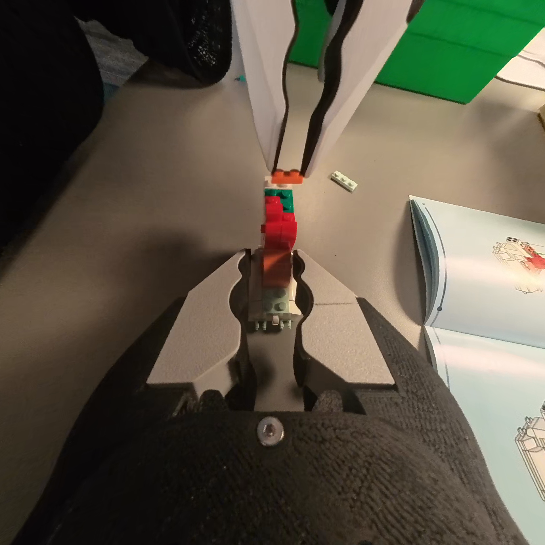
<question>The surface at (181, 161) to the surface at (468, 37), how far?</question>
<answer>~13.0 inches</answer>
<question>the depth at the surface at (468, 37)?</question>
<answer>~9.6 inches</answer>
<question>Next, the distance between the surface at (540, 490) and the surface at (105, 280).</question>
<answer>~11.6 inches</answer>
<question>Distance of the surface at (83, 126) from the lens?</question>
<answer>~7.7 inches</answer>
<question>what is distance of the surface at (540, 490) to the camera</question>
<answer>~5.2 inches</answer>
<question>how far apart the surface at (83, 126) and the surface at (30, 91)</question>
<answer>~2.0 inches</answer>
